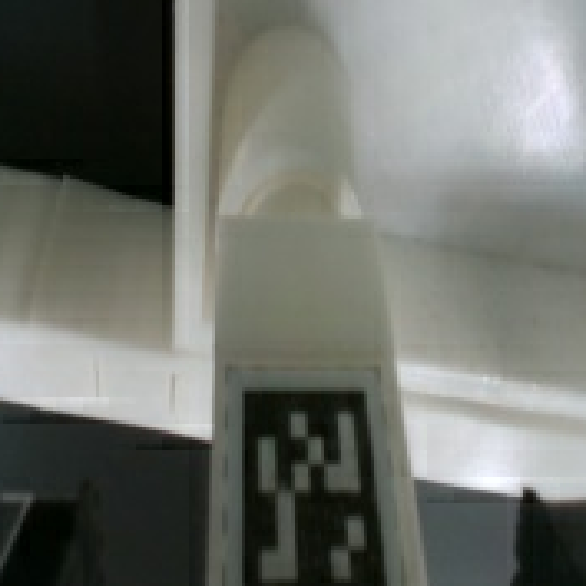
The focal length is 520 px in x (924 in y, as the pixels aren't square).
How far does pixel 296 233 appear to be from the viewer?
0.099 metres

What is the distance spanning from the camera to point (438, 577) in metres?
0.263

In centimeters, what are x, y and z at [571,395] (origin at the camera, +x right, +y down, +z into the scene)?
(7.5, 1.6, 14.6)

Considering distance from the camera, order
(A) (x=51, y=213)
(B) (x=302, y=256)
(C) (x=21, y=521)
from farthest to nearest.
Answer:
(A) (x=51, y=213)
(B) (x=302, y=256)
(C) (x=21, y=521)

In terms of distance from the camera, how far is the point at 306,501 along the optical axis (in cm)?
7.9

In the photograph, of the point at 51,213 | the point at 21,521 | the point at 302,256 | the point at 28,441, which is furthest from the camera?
the point at 28,441

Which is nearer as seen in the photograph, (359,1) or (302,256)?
(302,256)

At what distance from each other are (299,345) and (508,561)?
0.676 feet

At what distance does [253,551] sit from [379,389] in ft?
0.086

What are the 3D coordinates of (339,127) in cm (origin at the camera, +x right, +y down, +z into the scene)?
(1.0, -2.1, 11.5)

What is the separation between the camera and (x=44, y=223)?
0.140 metres

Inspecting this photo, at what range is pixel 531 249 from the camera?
0.520 feet

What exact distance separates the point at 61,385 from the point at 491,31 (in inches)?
4.77

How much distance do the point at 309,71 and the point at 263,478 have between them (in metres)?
0.059

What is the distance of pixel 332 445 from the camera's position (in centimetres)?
8.3

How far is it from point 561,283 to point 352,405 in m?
0.104

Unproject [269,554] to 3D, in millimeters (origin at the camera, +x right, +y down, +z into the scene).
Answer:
(-3, 21, 75)

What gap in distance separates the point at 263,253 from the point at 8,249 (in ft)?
0.262

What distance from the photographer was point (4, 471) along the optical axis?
0.216 meters

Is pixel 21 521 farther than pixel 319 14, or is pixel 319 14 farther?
pixel 319 14

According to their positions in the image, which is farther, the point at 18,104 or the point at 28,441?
the point at 28,441

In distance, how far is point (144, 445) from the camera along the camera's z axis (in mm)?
207

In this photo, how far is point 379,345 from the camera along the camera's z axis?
0.297 ft
